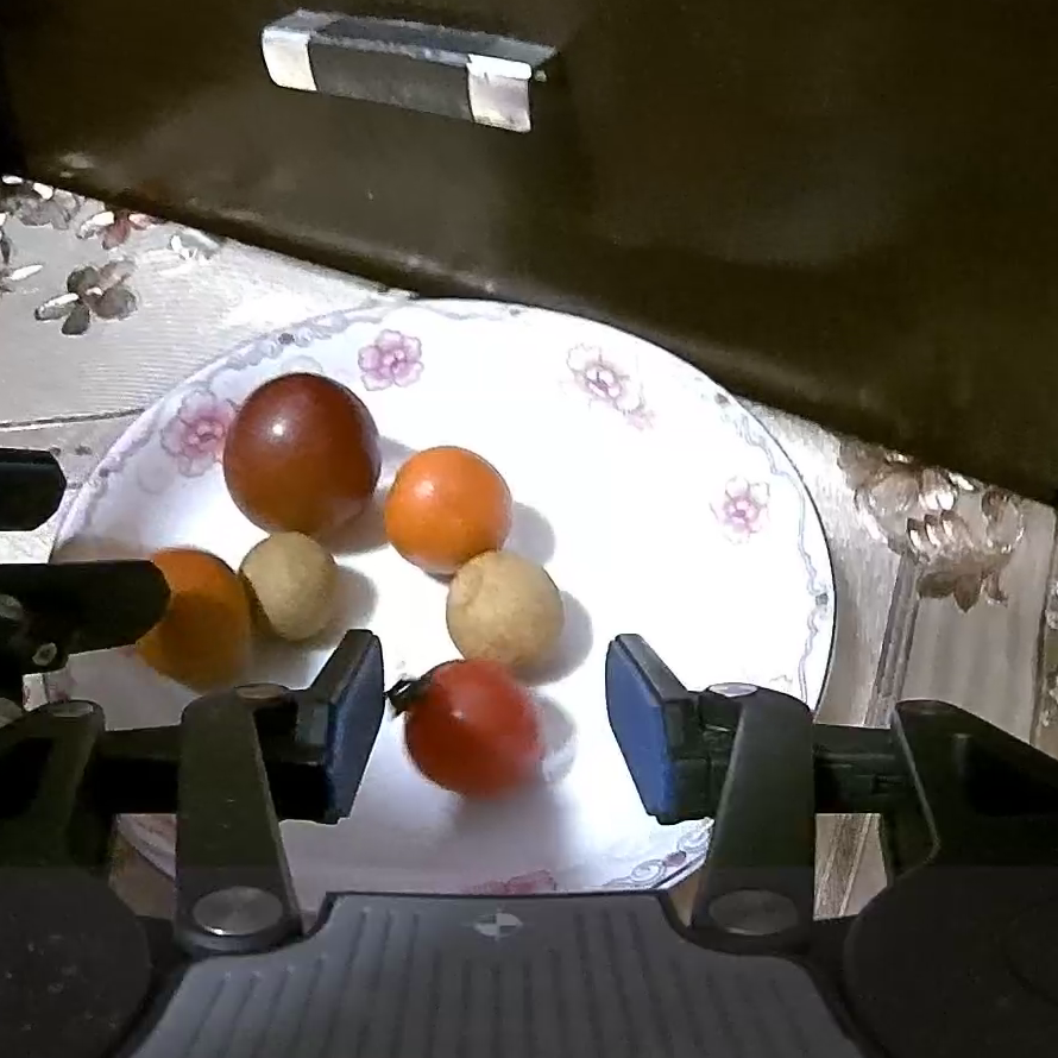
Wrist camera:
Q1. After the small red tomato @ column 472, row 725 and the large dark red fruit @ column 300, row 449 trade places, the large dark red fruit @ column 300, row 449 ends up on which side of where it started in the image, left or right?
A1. Right.

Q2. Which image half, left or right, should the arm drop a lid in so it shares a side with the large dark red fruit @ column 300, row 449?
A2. Left.

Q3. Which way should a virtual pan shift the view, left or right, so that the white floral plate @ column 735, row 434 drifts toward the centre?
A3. Right.

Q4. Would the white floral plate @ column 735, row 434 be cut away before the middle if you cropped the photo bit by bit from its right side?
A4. Yes.

